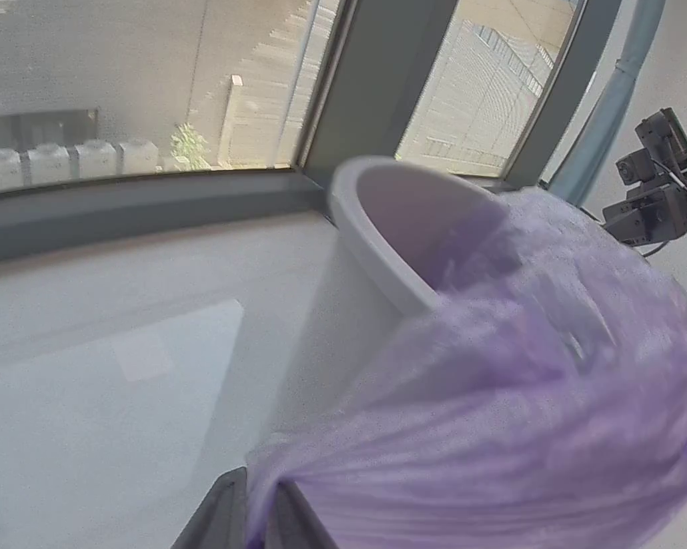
1. Which would the camera see as farther away: the point at (105, 219) or the point at (350, 10)?
point at (350, 10)
2. If I drew a straight line from the point at (337, 102) to the point at (350, 10), how long would it be? Use inches.
6
3. Guess how far the point at (337, 102) is from the lens. Use inches.
24
4. How far into the scene is the point at (255, 8), counting from the camera? Use inches.
18
5. distance camera the point at (175, 444)
Use inches.
10
6. Work out how far the point at (512, 168) is from the camera's viewpoint. Use inches.
69
